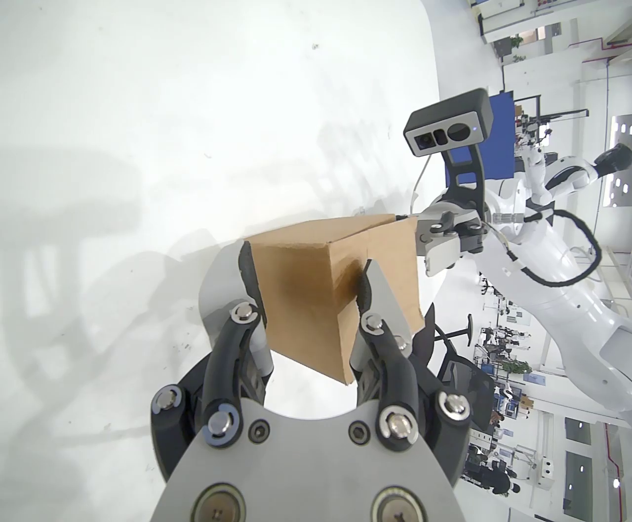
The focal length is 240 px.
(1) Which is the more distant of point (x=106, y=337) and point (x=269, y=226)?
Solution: point (x=269, y=226)
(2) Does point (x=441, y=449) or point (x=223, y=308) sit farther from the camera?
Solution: point (x=223, y=308)
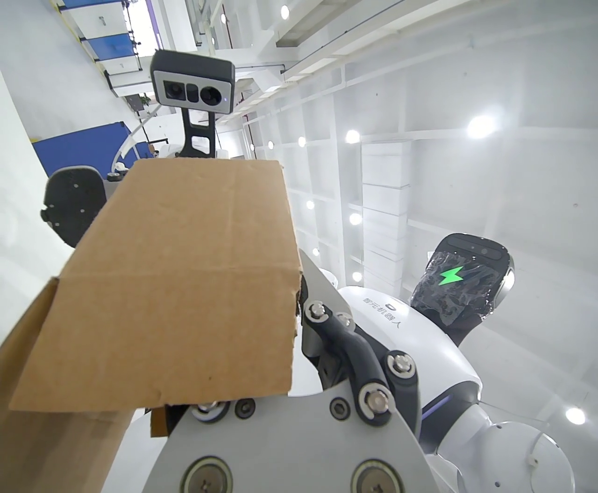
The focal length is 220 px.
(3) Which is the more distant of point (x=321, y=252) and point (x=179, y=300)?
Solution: point (x=321, y=252)
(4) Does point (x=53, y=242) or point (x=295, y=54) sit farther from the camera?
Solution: point (x=295, y=54)
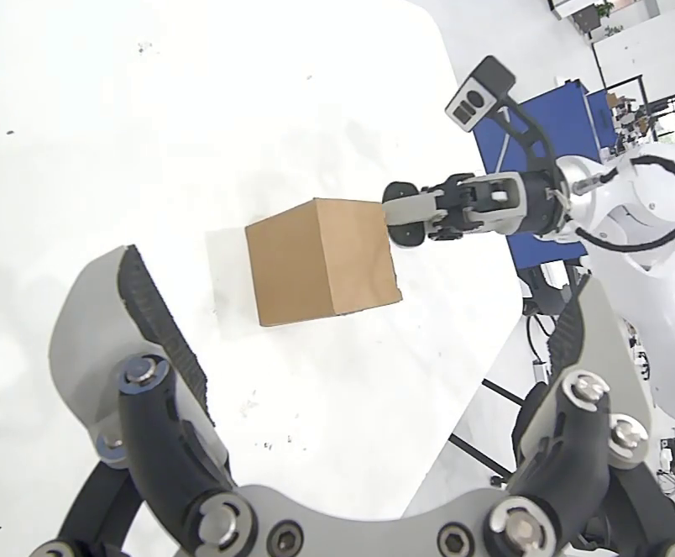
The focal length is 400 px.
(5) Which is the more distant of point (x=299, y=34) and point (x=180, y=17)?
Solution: point (x=299, y=34)
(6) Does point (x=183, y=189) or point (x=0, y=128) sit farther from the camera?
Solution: point (x=183, y=189)
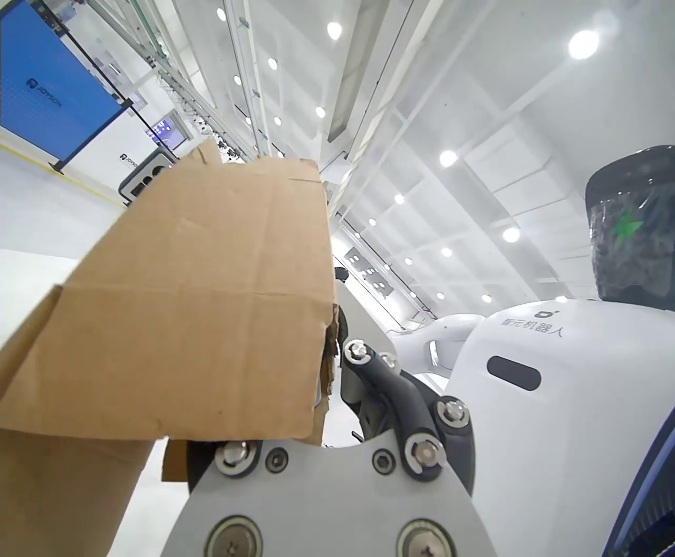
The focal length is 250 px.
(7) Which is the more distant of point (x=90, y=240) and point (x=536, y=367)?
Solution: point (x=90, y=240)
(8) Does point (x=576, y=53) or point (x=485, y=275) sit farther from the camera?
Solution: point (x=485, y=275)
